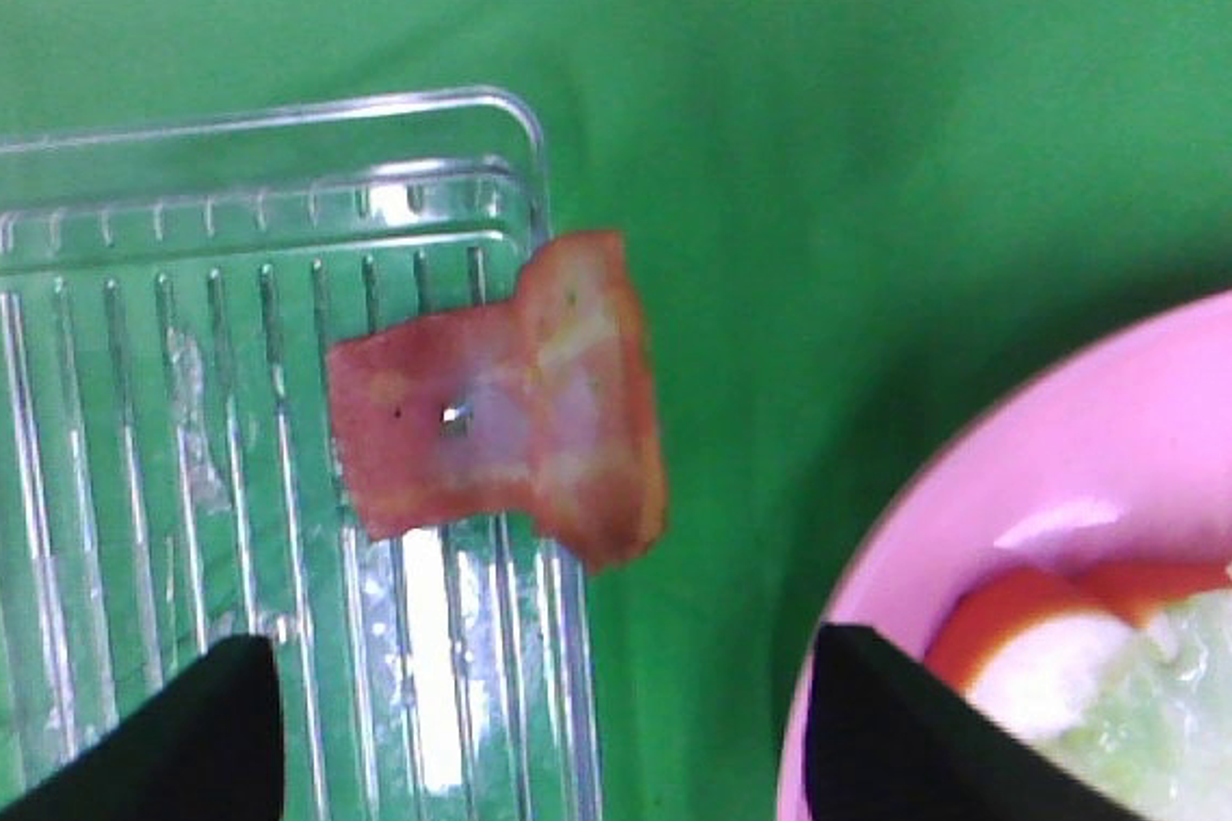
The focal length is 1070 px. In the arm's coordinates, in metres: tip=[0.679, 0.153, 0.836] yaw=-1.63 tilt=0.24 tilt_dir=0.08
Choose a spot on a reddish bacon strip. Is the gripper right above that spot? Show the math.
Reddish bacon strip: at (503, 397)
Where the gripper would land: (545, 515)
Gap right in the picture ≈ -0.009 m
Gap up in the picture ≈ 0.023 m
Picture right, in the arm's axes = (cos(yaw), sin(yaw)) = (cos(-1.63), sin(-1.63)) = (-0.059, -0.998)
Picture up, in the arm's axes = (-sin(yaw), cos(yaw)) = (0.998, -0.059)
Move = gap right · picture right + gap up · picture up = -0.009 · (-0.059, -0.998) + 0.023 · (0.998, -0.059) = (0.023, 0.008) m
Goal = tip + move = (0.679, 0.153) + (0.023, 0.008) = (0.702, 0.161) m
Length of the move = √(0.023² + 0.008²) = 0.024 m
Lined up (within 0.02 m)? 0.024 ≥ 0.02, so no
